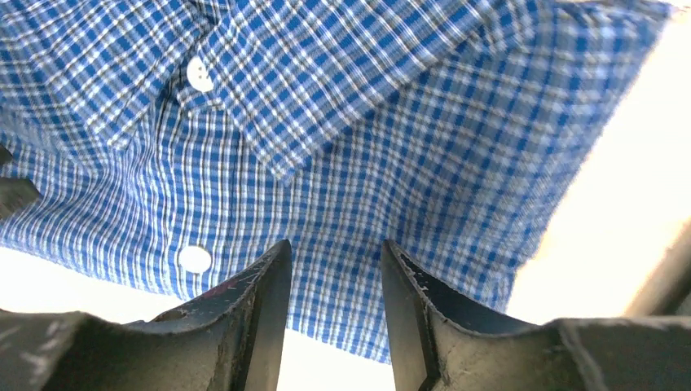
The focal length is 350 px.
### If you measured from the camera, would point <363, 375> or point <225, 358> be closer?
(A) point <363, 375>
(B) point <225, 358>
B

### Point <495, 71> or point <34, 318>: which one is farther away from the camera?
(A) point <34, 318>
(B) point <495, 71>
B

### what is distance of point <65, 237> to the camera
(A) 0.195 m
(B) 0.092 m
A

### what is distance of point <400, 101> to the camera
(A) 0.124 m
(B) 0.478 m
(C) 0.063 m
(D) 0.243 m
A

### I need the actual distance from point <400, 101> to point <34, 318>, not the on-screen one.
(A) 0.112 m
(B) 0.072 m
A

